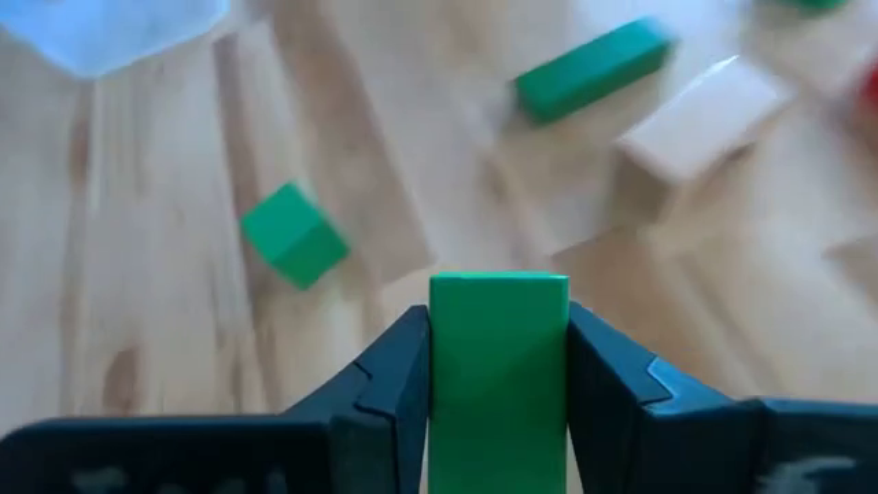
Does the green cube at pixel [292, 235] measure narrower than 7 cm? Write 1 for yes and 0 for no. 1
Compared to the green bar, is the green cube at pixel [292, 235] more to the left or to the right in this photo? left
Which horizontal direction in the frame leads the green cube at pixel [292, 235] to the small green wooden block at pixel [500, 360]? right
Against the green bar, is the small green wooden block at pixel [500, 360] farther from or nearer to the camera? Reply farther or closer. closer
is the small green wooden block at pixel [500, 360] down or up from the green cube at pixel [292, 235] in the photo? one word answer down
Is the green cube at pixel [292, 235] supposed to come closer to the camera or go farther from the camera to get to the small green wooden block at pixel [500, 360]? closer
